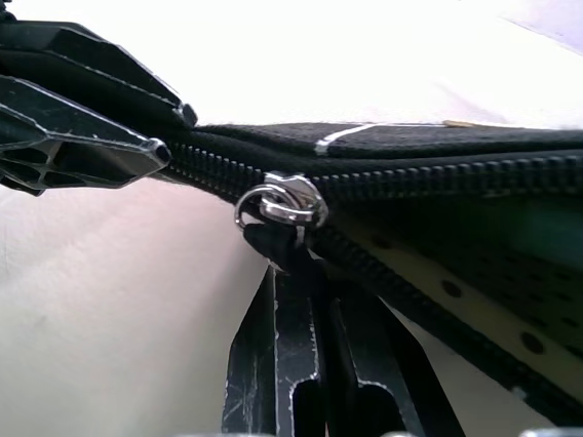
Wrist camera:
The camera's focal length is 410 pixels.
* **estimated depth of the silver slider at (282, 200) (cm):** 6.6
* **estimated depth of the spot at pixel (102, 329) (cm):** 15.3
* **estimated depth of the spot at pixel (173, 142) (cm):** 8.3
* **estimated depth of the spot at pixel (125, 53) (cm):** 8.3
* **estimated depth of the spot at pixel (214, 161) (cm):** 7.8
